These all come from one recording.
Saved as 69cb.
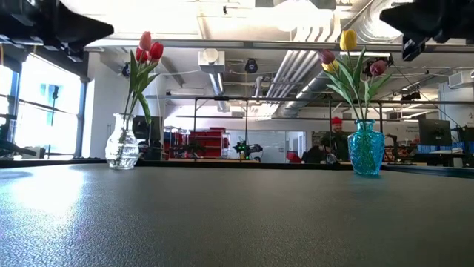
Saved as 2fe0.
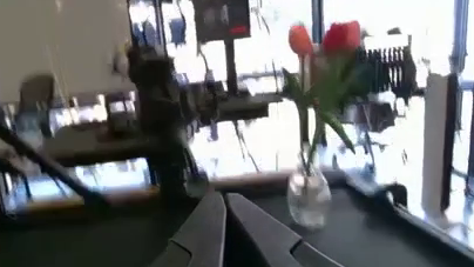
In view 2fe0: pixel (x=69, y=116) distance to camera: 3.0 m
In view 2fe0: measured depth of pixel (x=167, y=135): 0.7 m
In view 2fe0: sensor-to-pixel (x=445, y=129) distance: 2.5 m
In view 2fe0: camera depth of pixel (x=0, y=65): 2.8 m
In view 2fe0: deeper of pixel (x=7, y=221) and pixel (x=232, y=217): pixel (x=7, y=221)
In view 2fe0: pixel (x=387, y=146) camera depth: 3.7 m
